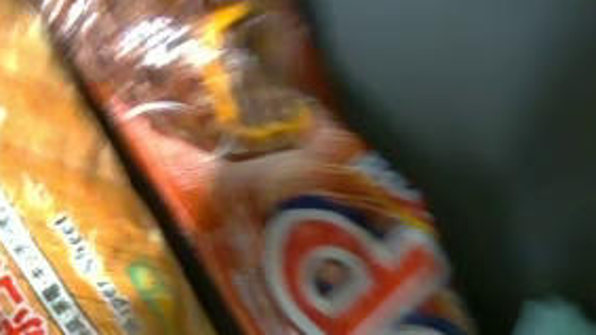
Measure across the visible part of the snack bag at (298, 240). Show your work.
Actual size ≈ 4.5 cm
Edge pixels: (219, 284), (403, 182)
Apparent size = √((403 − 219)² + (284 − 182)²) = 210 px
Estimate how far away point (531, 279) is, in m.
0.16
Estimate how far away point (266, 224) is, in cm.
13.8
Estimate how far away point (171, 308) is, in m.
0.14
